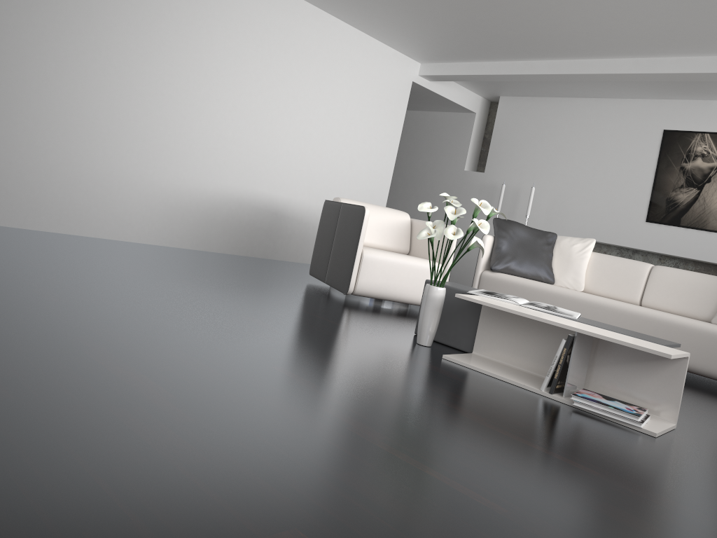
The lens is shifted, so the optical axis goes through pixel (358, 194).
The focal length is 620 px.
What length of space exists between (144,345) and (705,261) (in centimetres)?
581

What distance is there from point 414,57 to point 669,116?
2806 millimetres

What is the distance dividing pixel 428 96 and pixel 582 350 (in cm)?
548

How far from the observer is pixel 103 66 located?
15.2 ft

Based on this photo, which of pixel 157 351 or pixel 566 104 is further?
pixel 566 104

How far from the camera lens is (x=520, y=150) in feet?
25.1

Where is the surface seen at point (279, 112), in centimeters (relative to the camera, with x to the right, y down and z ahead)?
(-75, -78, 586)

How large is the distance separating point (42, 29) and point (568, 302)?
4.19 meters

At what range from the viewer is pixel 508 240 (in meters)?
4.99

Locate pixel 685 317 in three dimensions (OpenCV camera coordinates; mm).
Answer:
(2138, 801, 4027)

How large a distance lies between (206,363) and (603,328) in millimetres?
1797

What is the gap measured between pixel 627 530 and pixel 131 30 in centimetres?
456

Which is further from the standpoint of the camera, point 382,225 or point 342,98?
point 342,98

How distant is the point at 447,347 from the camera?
3.29m

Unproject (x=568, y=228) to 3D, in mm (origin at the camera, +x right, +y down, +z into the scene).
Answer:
(2414, 387, 7073)

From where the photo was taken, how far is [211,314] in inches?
111

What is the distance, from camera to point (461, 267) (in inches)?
313

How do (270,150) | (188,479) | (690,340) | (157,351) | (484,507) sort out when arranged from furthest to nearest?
(270,150) → (690,340) → (157,351) → (484,507) → (188,479)

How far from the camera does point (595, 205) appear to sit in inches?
272

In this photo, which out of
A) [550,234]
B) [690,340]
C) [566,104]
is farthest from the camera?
[566,104]

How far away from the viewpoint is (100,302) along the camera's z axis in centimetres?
259

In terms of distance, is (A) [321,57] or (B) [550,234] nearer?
(B) [550,234]

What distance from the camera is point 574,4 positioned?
15.4ft
